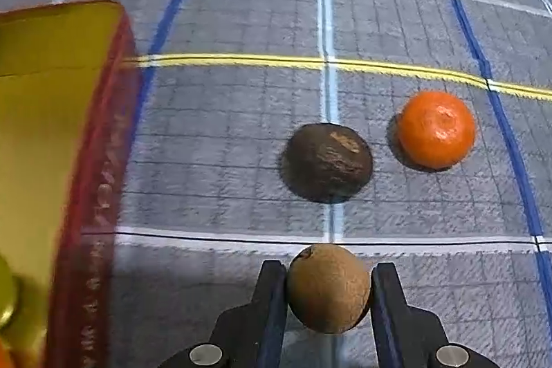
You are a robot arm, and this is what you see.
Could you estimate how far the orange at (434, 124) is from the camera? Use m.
0.192
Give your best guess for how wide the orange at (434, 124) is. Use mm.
38
